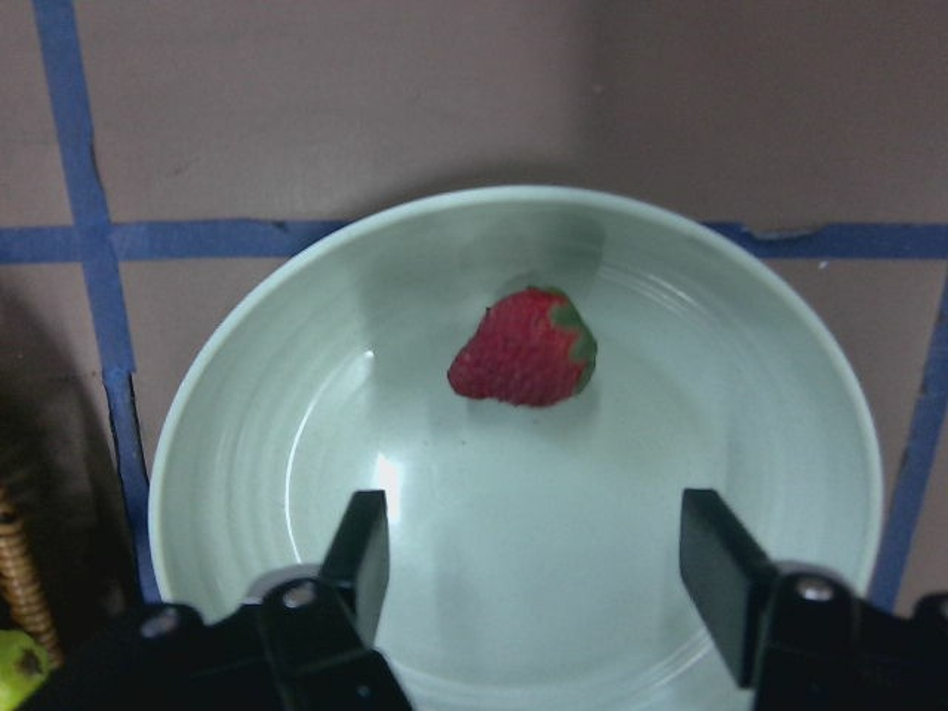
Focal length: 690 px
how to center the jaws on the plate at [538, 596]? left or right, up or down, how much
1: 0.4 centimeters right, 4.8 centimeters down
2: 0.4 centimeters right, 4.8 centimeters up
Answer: 1
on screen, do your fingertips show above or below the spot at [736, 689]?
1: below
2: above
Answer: 2
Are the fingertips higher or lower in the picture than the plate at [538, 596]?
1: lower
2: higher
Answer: 2
